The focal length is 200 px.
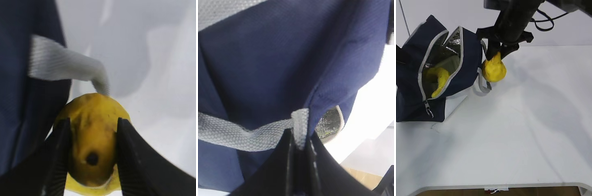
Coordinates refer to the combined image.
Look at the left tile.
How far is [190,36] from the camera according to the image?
225mm

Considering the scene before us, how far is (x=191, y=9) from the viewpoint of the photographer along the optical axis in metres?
0.222

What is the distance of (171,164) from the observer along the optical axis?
0.075m

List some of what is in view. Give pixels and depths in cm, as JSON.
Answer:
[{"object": "pear", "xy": [92, 126], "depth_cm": 10.5}]

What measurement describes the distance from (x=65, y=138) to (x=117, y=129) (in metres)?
0.029

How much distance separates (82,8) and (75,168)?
0.214m

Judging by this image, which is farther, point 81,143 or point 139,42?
point 139,42

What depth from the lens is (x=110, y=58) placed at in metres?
0.248

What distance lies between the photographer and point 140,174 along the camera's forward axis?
69mm

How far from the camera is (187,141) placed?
0.236 meters

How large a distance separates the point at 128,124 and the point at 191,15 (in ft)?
0.586

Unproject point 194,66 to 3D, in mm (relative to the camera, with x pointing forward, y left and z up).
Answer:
(228, -108, 36)

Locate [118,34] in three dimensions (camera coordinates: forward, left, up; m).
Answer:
(0.244, -0.026, 0.079)

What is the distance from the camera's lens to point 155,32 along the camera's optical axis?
23.4 cm

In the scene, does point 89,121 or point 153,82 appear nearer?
point 89,121

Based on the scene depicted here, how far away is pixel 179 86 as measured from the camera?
233mm

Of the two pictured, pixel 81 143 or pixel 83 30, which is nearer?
pixel 81 143
